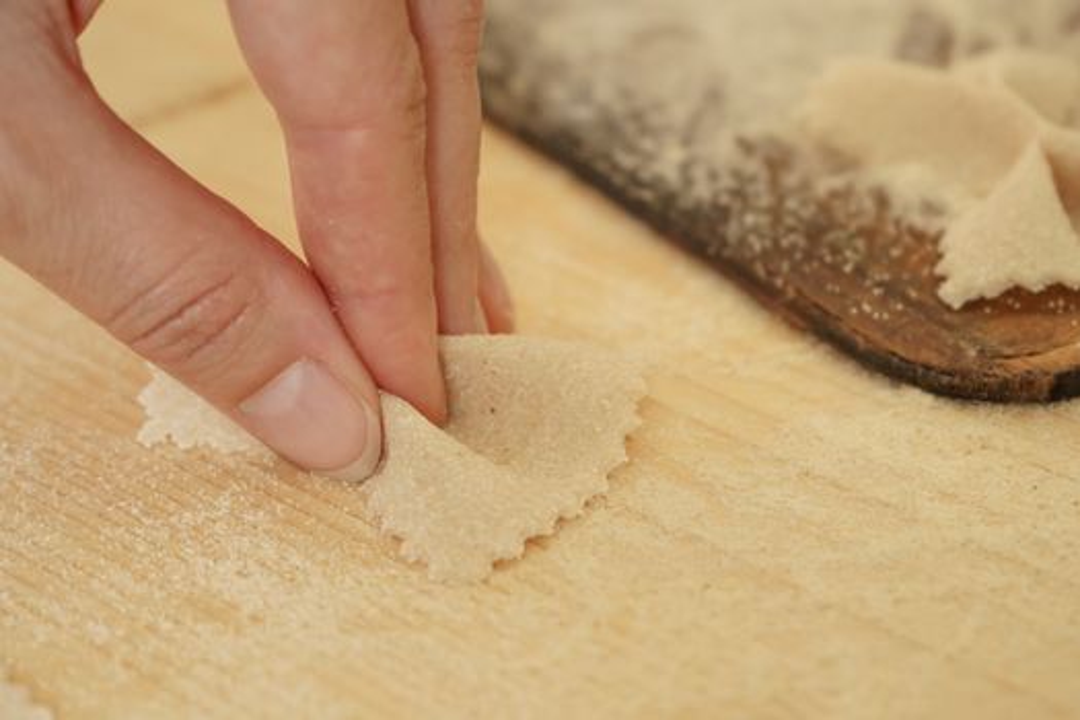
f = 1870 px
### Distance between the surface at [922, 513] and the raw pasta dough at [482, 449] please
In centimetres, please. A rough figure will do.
Around 5 centimetres.

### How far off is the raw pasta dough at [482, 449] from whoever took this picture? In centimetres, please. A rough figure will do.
It's about 21 centimetres away.

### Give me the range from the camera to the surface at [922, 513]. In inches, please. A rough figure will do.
That's 8 inches.

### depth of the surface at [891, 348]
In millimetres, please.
227 millimetres.

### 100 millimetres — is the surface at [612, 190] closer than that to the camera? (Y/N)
N.

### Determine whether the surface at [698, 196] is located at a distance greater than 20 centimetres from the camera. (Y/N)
Y.

